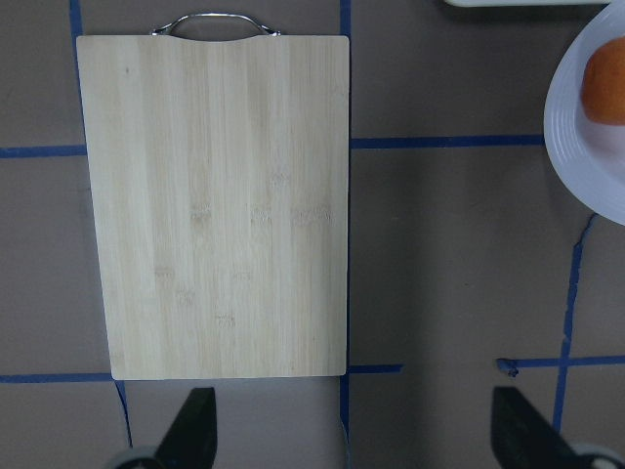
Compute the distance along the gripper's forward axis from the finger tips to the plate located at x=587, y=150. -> 29.2 cm
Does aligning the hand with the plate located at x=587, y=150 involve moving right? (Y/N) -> Y
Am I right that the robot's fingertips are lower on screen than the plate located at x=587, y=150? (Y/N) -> Y
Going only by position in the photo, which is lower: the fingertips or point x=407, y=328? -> the fingertips
